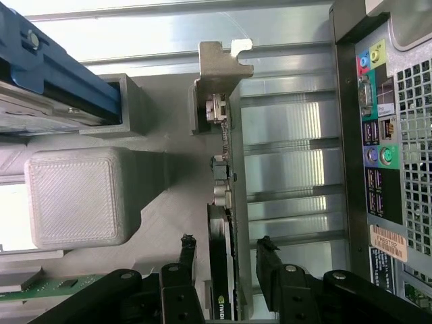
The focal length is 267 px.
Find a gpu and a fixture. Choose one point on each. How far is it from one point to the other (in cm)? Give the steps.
Gpu: pixel (229, 195), depth ≈ 14.3 cm
Fixture: pixel (77, 195), depth ≈ 7.3 cm
Offset across the image ≈ 4.6 cm
Depth offset = 14.3 - 7.3 = 7.0 cm
Straight-line distance = √(offset across the image² + depth offset²) = √(4.6² + 7.0²) = 8.4 cm
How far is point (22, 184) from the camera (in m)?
0.20
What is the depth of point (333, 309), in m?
0.09
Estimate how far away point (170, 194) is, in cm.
21.7
